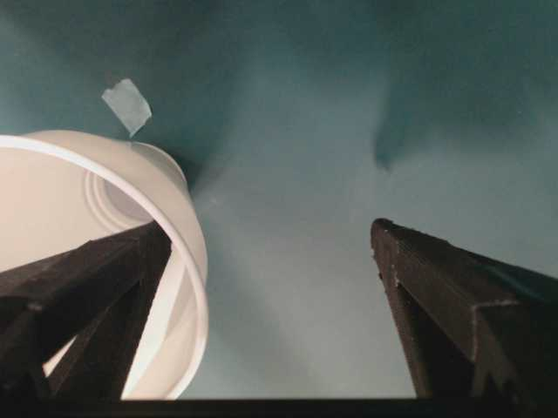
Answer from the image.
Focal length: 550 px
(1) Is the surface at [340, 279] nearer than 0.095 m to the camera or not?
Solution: no
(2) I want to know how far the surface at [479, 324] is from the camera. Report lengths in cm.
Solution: 6.8
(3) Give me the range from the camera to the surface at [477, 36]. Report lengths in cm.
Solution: 16.7
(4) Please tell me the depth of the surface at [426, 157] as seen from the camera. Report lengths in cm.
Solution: 18.4
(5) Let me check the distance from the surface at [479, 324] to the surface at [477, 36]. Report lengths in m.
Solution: 0.127
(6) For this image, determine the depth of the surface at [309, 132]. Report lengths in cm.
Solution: 18.4
